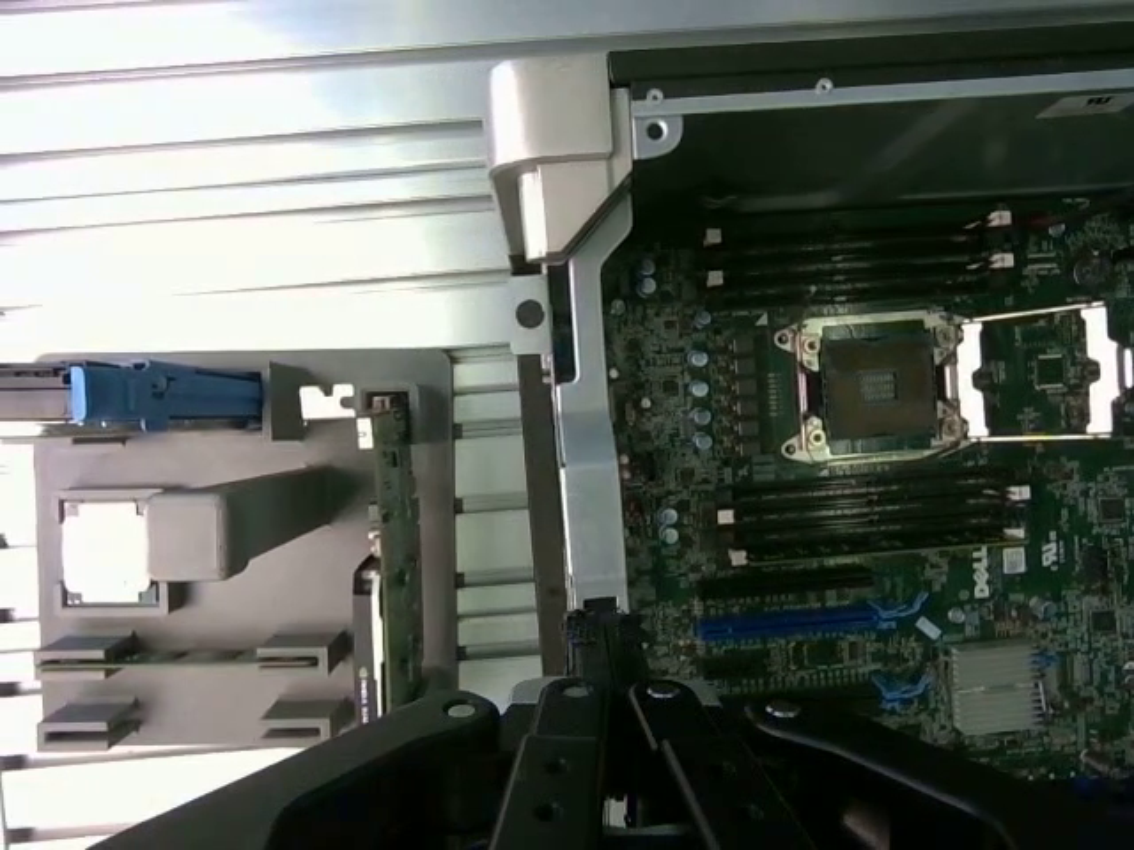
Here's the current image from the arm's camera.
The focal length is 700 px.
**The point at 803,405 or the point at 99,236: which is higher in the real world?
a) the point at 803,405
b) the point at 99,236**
a) the point at 803,405

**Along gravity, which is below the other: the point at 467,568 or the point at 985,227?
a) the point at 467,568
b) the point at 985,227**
a) the point at 467,568

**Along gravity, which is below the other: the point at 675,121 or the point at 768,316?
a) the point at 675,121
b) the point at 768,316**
b) the point at 768,316

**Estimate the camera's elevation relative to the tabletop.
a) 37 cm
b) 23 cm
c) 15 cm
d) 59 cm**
a) 37 cm

